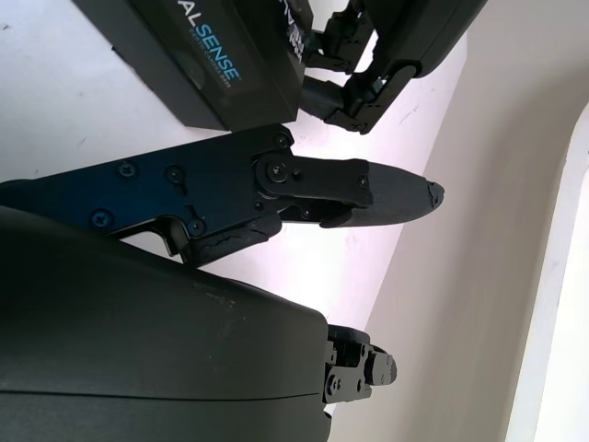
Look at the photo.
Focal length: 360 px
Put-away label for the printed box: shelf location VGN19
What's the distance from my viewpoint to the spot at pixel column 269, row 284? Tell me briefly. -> Depth: 366 millimetres.
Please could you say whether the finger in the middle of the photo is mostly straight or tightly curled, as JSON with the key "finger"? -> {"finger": "straight"}
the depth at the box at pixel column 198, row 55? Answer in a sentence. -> It's 171 millimetres away.
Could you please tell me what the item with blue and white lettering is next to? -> Black mechanical fingers
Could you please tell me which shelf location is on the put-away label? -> VGN19
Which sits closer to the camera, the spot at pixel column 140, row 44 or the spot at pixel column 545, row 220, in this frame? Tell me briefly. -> Going with the spot at pixel column 140, row 44.
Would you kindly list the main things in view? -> A dark box with printed lettering, a black robotic hand with jointed fingers, and a pale surface are in view.
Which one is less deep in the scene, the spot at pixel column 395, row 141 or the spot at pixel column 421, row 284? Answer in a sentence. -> That would be the spot at pixel column 395, row 141.
